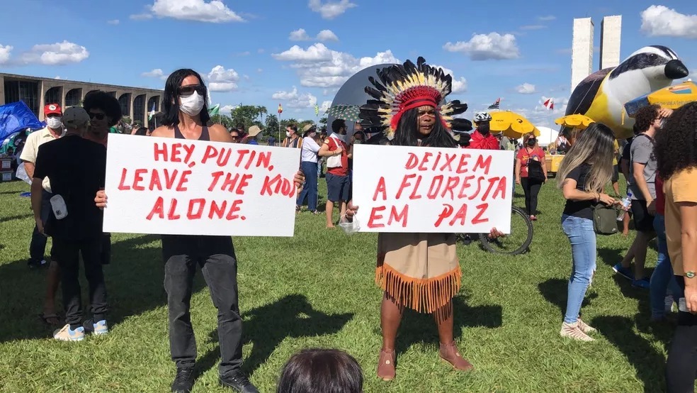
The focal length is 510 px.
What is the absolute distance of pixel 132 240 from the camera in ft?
26.5

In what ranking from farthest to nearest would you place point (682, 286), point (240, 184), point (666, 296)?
point (666, 296) > point (240, 184) > point (682, 286)

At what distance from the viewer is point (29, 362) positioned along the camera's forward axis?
12.2 feet

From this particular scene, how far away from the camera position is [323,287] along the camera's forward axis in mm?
5621

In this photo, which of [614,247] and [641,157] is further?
[614,247]

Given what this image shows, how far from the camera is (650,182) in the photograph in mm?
5008

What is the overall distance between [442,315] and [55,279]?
3320 mm

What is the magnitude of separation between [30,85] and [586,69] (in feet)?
207

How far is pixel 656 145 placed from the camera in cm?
270

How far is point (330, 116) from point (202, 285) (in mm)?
11983

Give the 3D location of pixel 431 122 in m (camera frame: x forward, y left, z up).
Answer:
(3.37, -0.55, 0.49)

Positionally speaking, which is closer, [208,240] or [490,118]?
[208,240]

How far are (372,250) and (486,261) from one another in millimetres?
1628

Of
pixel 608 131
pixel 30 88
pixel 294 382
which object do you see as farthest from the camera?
pixel 30 88

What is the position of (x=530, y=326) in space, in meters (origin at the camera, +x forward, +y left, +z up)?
(4.52, -1.62, -1.16)

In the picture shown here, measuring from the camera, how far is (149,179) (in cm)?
302

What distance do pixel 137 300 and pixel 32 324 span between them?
954mm

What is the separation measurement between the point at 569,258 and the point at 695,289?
489 centimetres

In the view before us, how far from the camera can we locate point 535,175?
9.43 metres

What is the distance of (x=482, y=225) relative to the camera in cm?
341

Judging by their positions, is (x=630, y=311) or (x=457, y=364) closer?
(x=457, y=364)

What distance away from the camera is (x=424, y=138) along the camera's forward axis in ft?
11.3

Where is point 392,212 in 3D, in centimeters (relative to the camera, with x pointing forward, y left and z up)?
(324, -28, -10)
